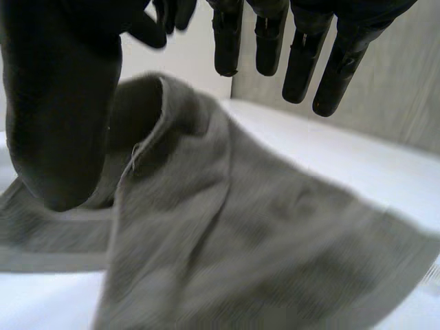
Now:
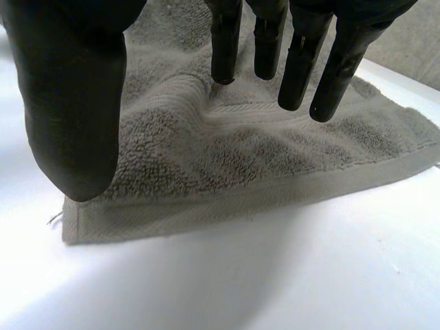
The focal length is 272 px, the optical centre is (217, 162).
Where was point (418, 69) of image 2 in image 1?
[400, 137]
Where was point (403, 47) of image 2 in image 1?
[381, 119]
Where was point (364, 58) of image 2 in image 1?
[348, 131]
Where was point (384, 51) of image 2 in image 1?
[364, 123]
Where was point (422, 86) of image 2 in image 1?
[408, 152]
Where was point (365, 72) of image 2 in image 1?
[349, 150]
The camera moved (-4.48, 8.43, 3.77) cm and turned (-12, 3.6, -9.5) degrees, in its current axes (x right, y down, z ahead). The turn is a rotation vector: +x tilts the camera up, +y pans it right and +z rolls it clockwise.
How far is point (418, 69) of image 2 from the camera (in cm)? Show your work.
Same point in image 1: (400, 137)
Lens distortion: small
Corrected for the turn = (400, 137) rotated by (12, -3.6, 9.5) degrees = (387, 110)
Disparity in y = 110 - 69 = 41 px
Pixels from centre = 110 - 162 = -52 px
Depth = (focal length · move down - pixels from centre · move ahead) / disparity = (272 · 8.43 - (-52) · 3.77) / 41 = (2292.96 - (-196.04)) / 41 = 2489 / 41 = 60.7 cm
